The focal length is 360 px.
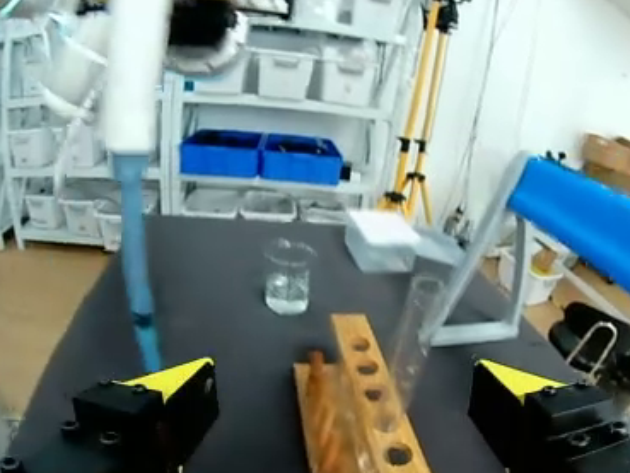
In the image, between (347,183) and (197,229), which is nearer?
(197,229)

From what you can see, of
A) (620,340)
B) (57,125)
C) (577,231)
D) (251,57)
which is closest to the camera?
(577,231)

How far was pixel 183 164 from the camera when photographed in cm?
175.1

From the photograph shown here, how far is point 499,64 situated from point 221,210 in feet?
7.451

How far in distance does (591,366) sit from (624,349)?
14.3 cm

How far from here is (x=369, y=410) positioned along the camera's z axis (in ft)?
0.812

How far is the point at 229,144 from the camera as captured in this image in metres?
2.150

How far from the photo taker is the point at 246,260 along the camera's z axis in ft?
2.017

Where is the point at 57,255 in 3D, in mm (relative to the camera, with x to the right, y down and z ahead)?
(-1629, 113, 1842)

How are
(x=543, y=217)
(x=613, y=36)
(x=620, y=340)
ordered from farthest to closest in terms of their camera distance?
(x=613, y=36), (x=620, y=340), (x=543, y=217)

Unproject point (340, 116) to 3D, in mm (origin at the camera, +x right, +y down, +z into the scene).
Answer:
(161, -793, 2299)

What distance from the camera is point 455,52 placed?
7.202 ft

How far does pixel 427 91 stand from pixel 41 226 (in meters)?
2.723

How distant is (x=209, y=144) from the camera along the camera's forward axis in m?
2.082

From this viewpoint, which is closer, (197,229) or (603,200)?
(603,200)

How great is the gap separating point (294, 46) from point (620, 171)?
2892 mm

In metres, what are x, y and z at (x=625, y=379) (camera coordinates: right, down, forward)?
(1.292, 0.614, 1.001)

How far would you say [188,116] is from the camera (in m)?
2.040

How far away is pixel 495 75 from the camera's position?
2.293 metres

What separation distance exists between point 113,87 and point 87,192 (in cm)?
228.9

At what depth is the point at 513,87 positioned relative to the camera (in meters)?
2.348

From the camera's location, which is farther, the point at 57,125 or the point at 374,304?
the point at 57,125

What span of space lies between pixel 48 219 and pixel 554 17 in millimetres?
4052
